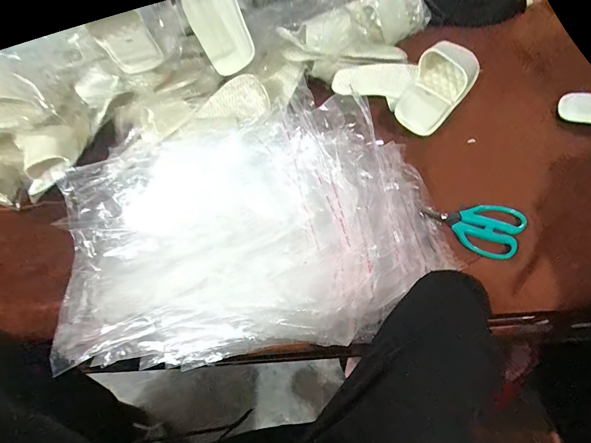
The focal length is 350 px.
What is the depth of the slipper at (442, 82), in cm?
64.1
